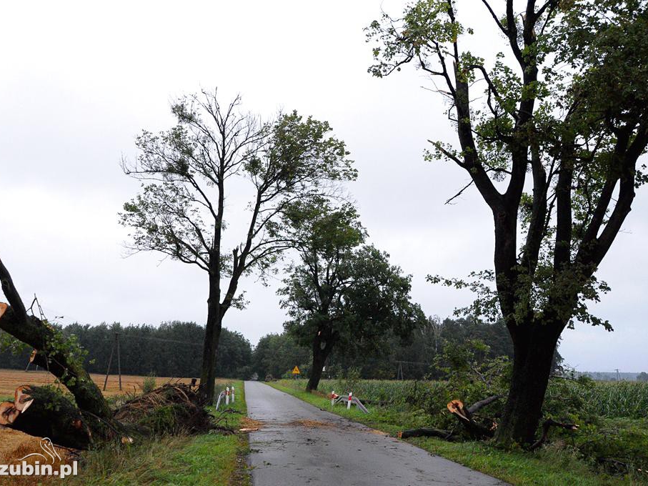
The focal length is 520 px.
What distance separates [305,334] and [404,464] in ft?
99.9

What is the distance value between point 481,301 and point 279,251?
1292 cm

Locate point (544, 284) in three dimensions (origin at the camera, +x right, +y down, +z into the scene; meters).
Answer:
(4.08, 0.76, 9.70)

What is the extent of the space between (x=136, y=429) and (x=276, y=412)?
12707 mm

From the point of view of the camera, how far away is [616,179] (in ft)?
34.4

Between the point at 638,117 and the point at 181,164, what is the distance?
16.8 meters

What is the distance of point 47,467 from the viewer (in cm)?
807

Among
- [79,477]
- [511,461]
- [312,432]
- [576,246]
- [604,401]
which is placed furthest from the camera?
[604,401]

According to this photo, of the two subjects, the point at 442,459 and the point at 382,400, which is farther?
the point at 382,400

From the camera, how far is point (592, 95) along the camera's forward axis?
9124 millimetres

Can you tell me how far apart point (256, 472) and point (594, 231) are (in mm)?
7990

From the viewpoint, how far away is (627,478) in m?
8.54

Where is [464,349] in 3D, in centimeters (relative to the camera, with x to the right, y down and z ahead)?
(412, 313, 1536)

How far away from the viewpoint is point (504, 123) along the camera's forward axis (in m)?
11.4

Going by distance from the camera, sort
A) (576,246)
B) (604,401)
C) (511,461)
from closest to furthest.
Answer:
(511,461), (576,246), (604,401)

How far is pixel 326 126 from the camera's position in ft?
73.0

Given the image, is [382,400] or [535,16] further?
[382,400]

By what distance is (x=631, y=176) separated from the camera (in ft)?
34.2

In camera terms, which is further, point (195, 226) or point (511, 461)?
point (195, 226)

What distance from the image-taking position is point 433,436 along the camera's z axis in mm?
13161

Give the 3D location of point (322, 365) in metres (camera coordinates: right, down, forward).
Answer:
(-0.12, 9.91, 42.31)

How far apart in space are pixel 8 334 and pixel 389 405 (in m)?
16.8

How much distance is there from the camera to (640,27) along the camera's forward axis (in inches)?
337
